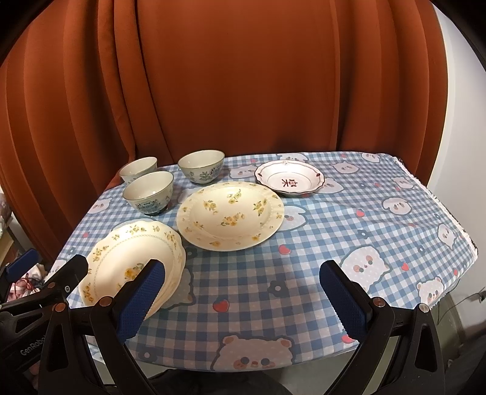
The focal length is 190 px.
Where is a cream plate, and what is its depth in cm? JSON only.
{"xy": [233, 215], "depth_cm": 37.9}
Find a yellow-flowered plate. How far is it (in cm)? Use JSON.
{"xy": [118, 257], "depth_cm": 29.4}
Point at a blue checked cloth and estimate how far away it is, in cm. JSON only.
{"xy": [255, 307], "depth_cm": 23.2}
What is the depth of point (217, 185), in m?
0.425
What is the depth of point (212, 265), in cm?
29.4
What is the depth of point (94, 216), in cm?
42.3
